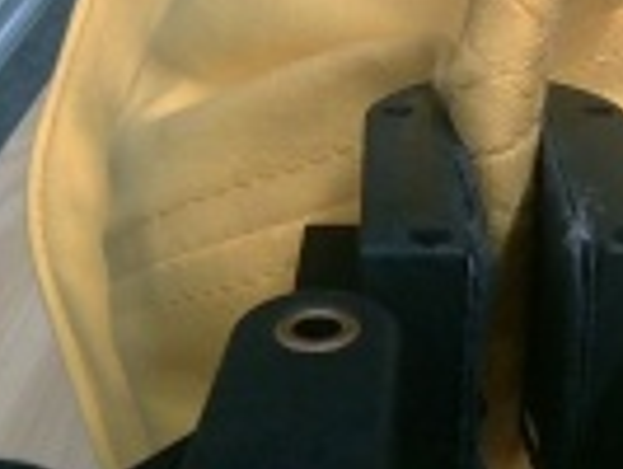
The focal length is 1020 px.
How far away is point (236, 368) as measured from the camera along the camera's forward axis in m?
0.071

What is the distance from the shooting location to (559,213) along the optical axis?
0.085 m

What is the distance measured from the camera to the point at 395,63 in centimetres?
12.5

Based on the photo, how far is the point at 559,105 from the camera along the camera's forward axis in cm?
10.5

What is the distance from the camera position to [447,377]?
3.27 inches

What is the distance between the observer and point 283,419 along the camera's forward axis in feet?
0.215

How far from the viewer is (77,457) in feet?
1.523

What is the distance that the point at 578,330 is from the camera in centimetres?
8.0

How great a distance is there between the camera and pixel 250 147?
0.131 meters

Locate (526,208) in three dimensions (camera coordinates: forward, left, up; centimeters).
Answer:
(9.9, -2.1, 0.3)
